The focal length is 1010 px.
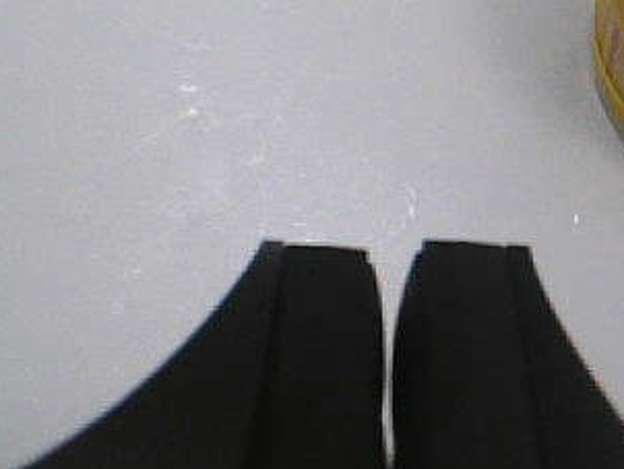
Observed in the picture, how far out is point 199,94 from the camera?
1.675 ft

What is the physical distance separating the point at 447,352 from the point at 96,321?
0.366 metres

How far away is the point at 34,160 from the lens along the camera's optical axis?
19.63 inches

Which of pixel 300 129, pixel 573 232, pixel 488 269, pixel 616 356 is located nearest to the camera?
pixel 488 269

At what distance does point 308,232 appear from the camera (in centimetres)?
46.0

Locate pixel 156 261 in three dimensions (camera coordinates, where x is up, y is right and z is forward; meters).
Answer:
(-0.011, -0.068, 0.460)

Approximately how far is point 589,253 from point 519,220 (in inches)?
1.33

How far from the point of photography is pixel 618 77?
45.9 cm

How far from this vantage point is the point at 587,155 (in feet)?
1.531

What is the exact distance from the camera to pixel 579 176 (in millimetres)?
461

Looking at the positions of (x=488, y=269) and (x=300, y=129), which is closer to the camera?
(x=488, y=269)

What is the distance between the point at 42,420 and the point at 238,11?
0.233m

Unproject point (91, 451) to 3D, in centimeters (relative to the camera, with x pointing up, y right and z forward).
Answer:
(-1.6, -1.6, 8.0)

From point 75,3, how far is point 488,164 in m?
0.249

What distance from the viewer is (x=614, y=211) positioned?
1.471ft

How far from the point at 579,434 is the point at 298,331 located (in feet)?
0.093

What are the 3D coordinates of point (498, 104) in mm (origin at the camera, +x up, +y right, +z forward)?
(63, 92, 489)

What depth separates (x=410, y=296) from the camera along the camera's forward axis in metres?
0.111

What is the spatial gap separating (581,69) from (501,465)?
443 mm

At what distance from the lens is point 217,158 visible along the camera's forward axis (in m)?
0.488

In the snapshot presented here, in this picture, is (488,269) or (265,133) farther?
(265,133)

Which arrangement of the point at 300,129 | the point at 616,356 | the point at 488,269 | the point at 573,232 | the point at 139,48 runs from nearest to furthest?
the point at 488,269, the point at 616,356, the point at 573,232, the point at 300,129, the point at 139,48
